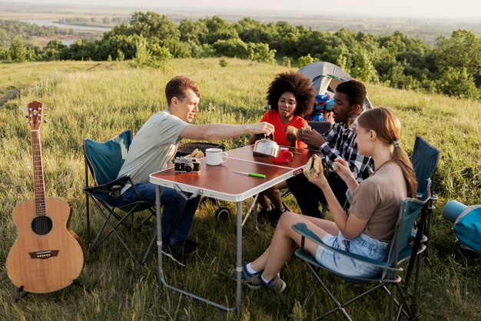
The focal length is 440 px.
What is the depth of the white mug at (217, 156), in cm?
323.0
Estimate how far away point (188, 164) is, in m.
2.977
